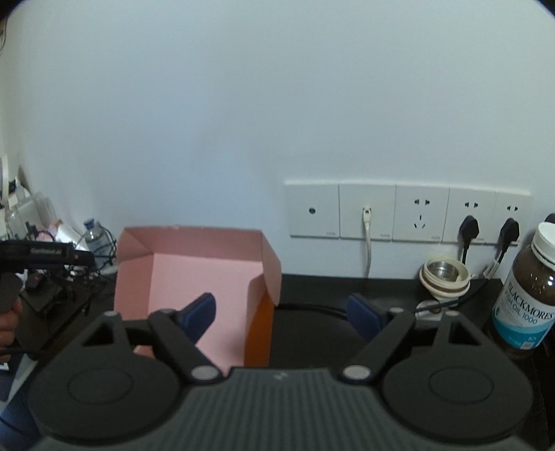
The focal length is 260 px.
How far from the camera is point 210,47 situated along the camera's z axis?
0.326 meters

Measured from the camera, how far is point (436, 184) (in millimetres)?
353

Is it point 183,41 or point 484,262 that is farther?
point 484,262

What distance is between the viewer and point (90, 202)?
553 mm

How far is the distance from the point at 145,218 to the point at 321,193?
0.388m

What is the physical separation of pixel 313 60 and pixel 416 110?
170mm

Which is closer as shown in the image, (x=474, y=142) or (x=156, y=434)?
(x=156, y=434)

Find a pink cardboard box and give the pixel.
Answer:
(194, 274)

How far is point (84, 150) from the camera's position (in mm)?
477

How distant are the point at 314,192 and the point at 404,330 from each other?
1.154ft

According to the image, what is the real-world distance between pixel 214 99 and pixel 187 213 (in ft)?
0.744

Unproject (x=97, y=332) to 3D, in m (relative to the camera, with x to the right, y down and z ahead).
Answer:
(-0.064, 0.034, 0.069)

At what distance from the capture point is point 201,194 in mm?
461

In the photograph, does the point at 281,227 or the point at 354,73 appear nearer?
the point at 354,73

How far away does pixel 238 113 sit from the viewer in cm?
37.5

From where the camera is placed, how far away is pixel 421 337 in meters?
0.079

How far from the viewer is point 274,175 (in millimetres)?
414

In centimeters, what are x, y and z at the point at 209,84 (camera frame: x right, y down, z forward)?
(-11.5, -24.9, 35.8)
